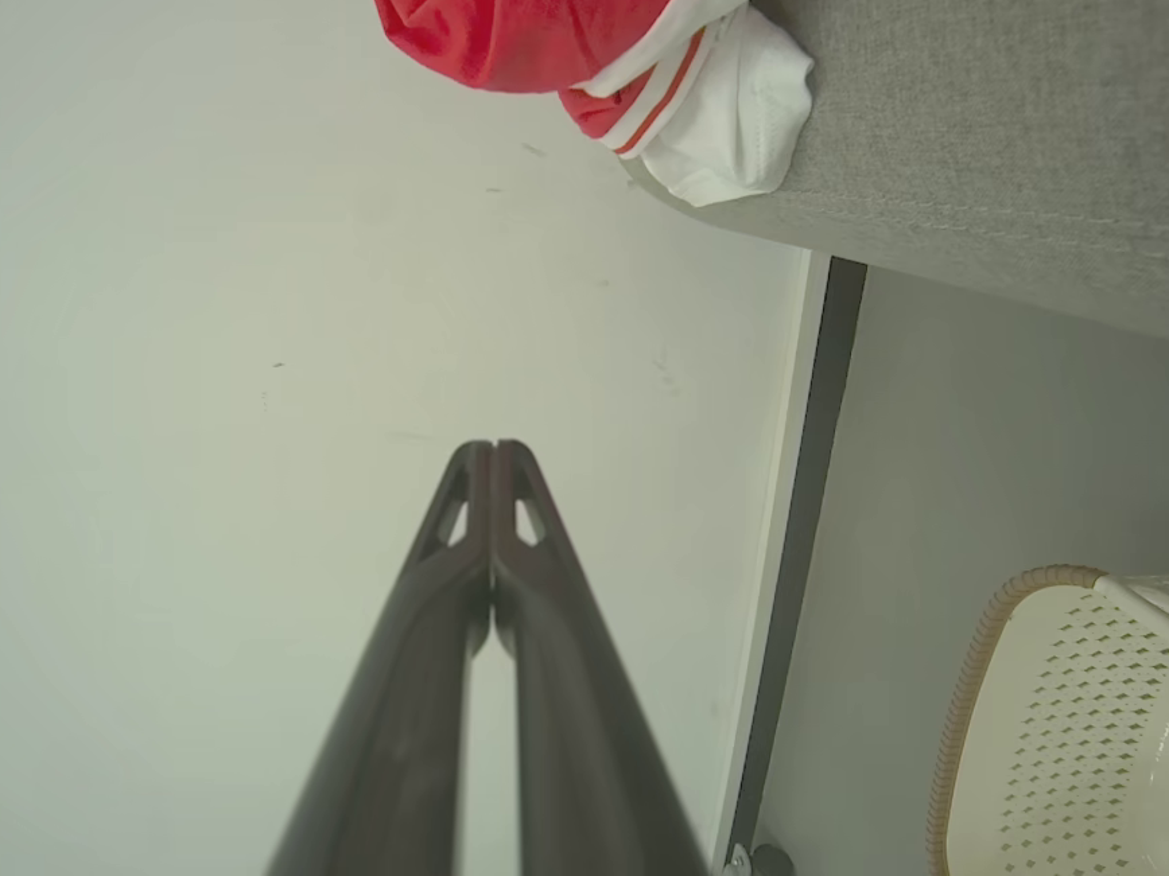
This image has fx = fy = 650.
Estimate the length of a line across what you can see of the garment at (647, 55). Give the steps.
Physical size ≈ 12.8 cm
Endpoints: (411, 55), (804, 55)
Apparent size = 804 − 411 = 393 px
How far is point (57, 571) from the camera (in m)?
0.674
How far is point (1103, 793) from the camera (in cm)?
44.1
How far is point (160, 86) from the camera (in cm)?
50.7
